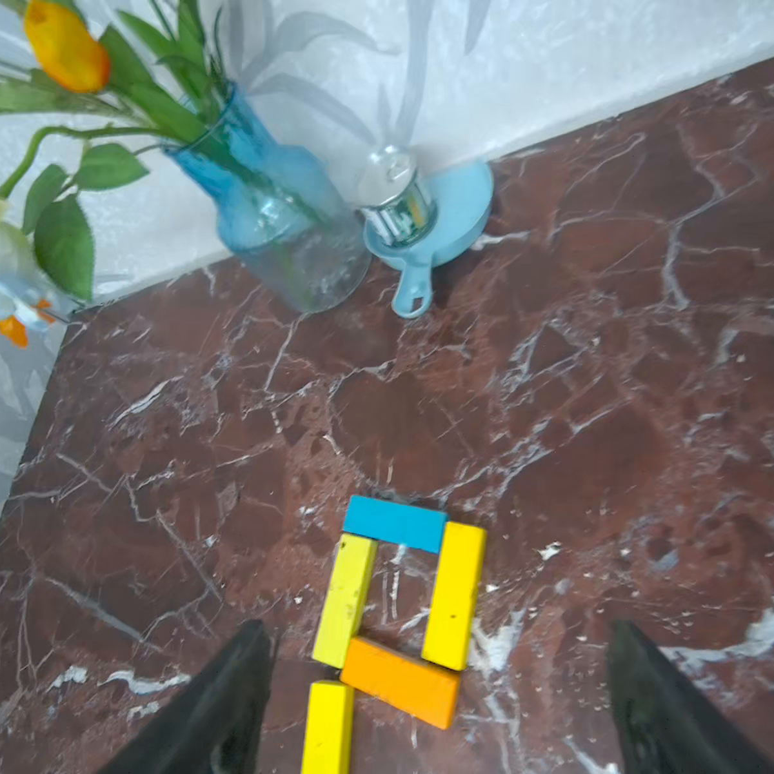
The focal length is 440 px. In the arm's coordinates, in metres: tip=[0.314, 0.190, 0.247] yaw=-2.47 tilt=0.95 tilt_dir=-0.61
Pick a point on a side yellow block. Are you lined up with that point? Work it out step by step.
Side yellow block: at (329, 711)
Going straight down, the gripper lands at: (566, 614)
Gap right in the picture ≈ -0.174 m
Gap up in the picture ≈ -0.062 m
Picture right, in the arm's axes = (cos(yaw), sin(yaw)) = (cos(-2.47), sin(-2.47)) = (-0.783, -0.622)
Picture up, in the arm's axes = (-sin(yaw), cos(yaw)) = (0.622, -0.783)
Move = gap right × picture right + gap up × picture up = -0.174 × (-0.783, -0.622) + (-0.062) × (0.622, -0.783) = (0.098, 0.157) m
Goal = tip + move = (0.314, 0.190) + (0.098, 0.157) = (0.412, 0.347) m
Length of the move = √(0.098² + 0.157²) = 0.185 m
Lined up (within 0.02 m)? 0.185 ≥ 0.02, so no
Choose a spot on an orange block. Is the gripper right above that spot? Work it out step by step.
Orange block: at (403, 681)
Going straight down, the gripper lands at: (566, 614)
Gap right in the picture ≈ -0.116 m
Gap up in the picture ≈ -0.042 m
Picture right, in the arm's axes = (cos(yaw), sin(yaw)) = (cos(-2.47), sin(-2.47)) = (-0.783, -0.622)
Picture up, in the arm's axes = (-sin(yaw), cos(yaw)) = (0.622, -0.783)
Move = gap right × picture right + gap up × picture up = -0.116 × (-0.783, -0.622) + (-0.042) × (0.622, -0.783) = (0.065, 0.105) m
Goal = tip + move = (0.314, 0.190) + (0.065, 0.105) = (0.379, 0.295) m
Length of the move = √(0.065² + 0.105²) = 0.123 m
Lined up (within 0.02 m)? 0.123 ≥ 0.02, so no
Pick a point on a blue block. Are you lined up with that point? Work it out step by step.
Blue block: at (390, 522)
Going straight down, the gripper lands at: (566, 614)
Gap right in the picture ≈ -0.132 m
Gap up in the picture ≈ 0.063 m
Picture right, in the arm's axes = (cos(yaw), sin(yaw)) = (cos(-2.47), sin(-2.47)) = (-0.783, -0.622)
Picture up, in the arm's axes = (-sin(yaw), cos(yaw)) = (0.622, -0.783)
Move = gap right × picture right + gap up × picture up = -0.132 × (-0.783, -0.622) + 0.063 × (0.622, -0.783) = (0.143, 0.033) m
Goal = tip + move = (0.314, 0.190) + (0.143, 0.033) = (0.457, 0.223) m
Length of the move = √(0.143² + 0.033²) = 0.147 m
Lined up (within 0.02 m)? 0.147 ≥ 0.02, so no
